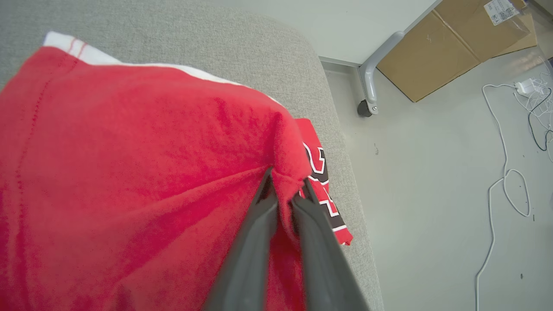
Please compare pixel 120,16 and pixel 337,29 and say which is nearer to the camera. pixel 120,16
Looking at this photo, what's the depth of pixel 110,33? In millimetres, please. around 188 mm
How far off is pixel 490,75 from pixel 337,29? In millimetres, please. around 1443 mm
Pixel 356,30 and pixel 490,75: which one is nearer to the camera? pixel 356,30
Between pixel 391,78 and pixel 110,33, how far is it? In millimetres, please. around 1009 mm
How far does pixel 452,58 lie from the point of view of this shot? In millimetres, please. around 744 mm
